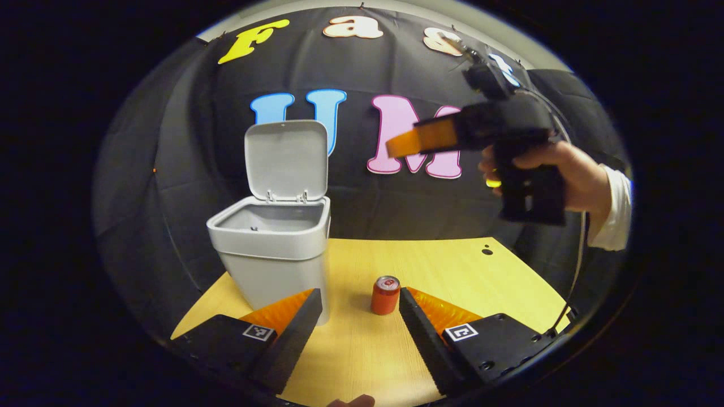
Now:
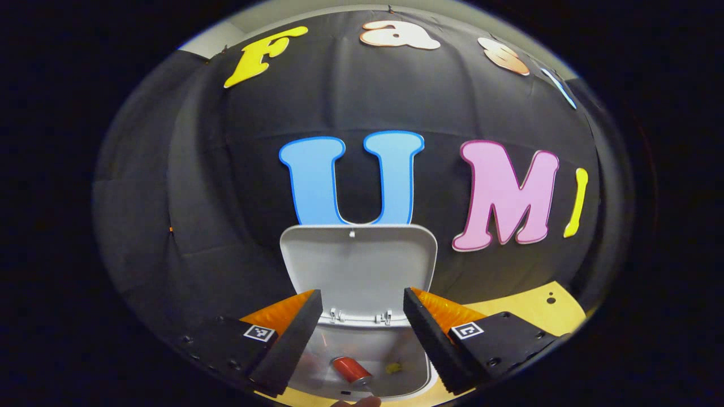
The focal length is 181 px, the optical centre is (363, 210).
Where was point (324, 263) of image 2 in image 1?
[267, 148]
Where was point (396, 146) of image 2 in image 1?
[327, 98]
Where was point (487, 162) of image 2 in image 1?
[393, 109]
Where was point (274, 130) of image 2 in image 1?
[249, 90]
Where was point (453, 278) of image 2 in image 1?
[375, 200]
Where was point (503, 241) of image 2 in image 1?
[413, 169]
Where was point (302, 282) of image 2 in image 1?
[252, 165]
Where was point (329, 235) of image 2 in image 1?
[270, 127]
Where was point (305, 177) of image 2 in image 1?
[265, 118]
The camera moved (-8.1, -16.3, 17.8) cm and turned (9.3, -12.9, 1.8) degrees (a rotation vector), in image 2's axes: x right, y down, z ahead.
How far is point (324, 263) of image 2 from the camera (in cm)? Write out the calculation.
Match in image 1: (267, 148)
Lens distortion: too large to triangulate
Depth by eye: about 21.1 cm
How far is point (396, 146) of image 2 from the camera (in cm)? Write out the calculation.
Match in image 1: (327, 98)
Lens distortion: too large to triangulate
Depth by eye: about 36.0 cm
